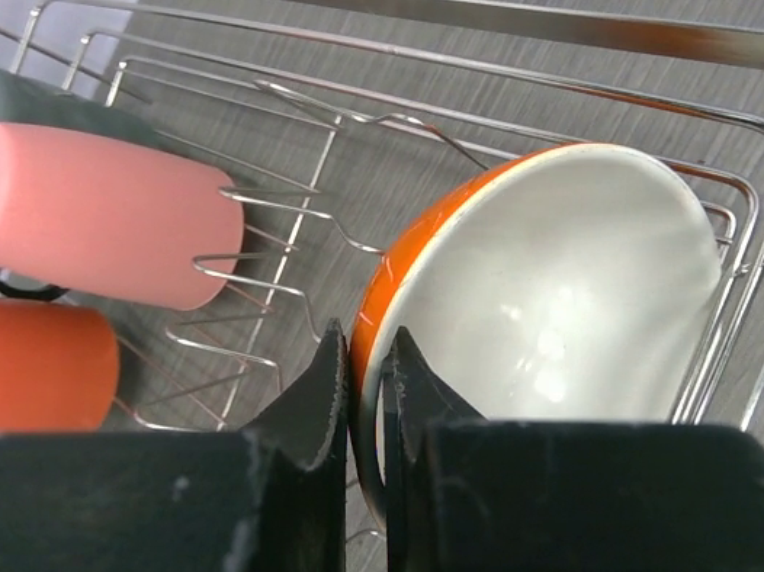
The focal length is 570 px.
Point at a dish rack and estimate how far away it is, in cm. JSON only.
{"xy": [336, 161], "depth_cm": 30.1}
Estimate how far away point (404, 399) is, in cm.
9.4
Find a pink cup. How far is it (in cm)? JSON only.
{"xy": [93, 214], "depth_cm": 20.9}
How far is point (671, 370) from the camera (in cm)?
16.7
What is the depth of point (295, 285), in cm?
30.1
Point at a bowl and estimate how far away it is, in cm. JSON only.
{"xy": [552, 286], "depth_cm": 16.9}
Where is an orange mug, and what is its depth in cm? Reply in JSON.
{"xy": [6, 365], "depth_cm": 25.6}
